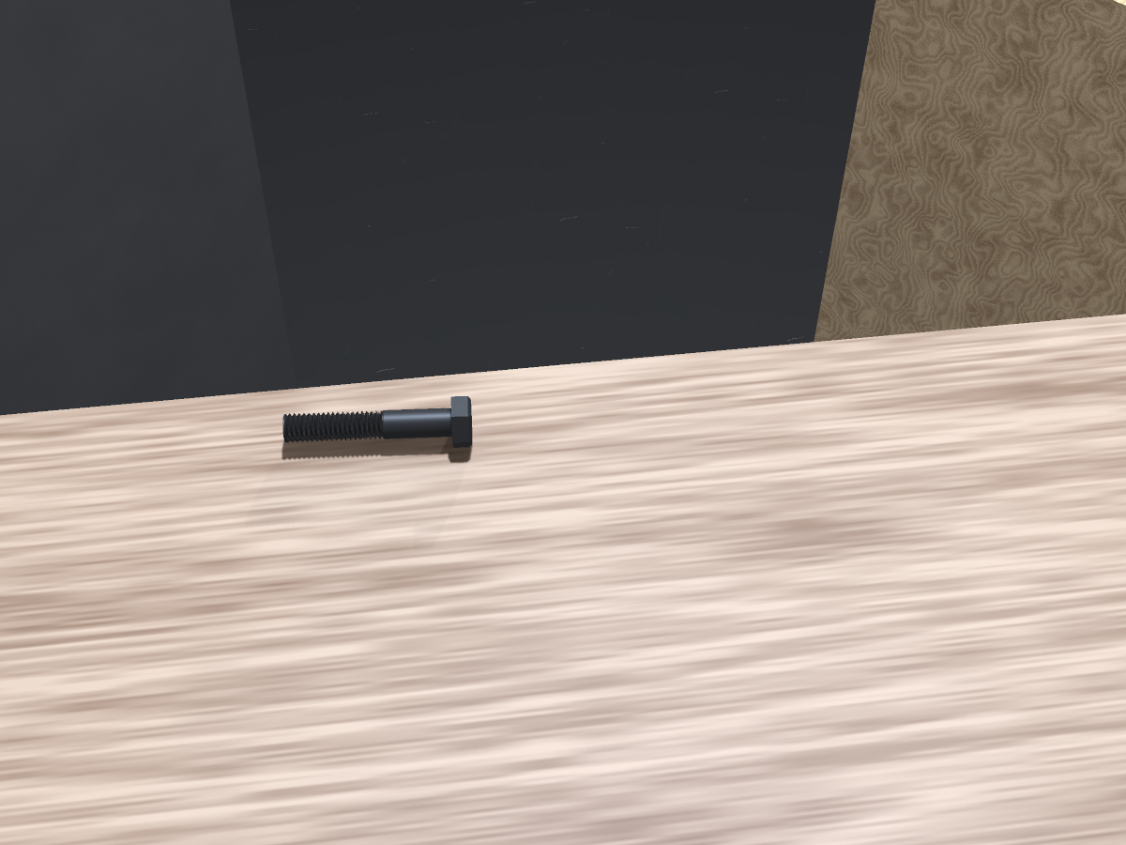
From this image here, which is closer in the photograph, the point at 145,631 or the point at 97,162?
the point at 145,631

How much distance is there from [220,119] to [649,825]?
2.488ft

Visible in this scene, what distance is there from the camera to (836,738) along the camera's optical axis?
0.23m

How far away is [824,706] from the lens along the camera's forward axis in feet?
0.76

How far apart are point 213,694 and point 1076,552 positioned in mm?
136

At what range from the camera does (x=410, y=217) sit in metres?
2.32

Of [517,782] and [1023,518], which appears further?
[1023,518]

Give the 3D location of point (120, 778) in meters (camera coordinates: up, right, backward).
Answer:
(-0.050, -0.063, -0.222)

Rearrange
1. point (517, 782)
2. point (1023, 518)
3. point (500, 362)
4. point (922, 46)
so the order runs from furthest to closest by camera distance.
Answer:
point (500, 362) > point (922, 46) > point (1023, 518) > point (517, 782)

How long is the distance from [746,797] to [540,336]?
1942mm

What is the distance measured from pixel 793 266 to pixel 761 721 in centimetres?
206.4

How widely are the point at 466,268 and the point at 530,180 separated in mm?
213

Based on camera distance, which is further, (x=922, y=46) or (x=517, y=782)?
(x=922, y=46)

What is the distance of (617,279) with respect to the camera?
2.23 meters

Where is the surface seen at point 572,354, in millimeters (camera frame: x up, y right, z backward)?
(92, 13, -2133)

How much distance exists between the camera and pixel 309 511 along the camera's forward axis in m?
0.25

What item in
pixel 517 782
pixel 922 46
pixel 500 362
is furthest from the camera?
pixel 500 362

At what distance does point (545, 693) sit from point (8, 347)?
702mm

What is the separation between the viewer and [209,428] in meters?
0.27

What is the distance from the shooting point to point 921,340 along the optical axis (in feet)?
0.92

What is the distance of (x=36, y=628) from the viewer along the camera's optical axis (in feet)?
0.78

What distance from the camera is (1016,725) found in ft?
0.75

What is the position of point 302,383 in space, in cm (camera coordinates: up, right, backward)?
(5.2, -34.7, -209.3)
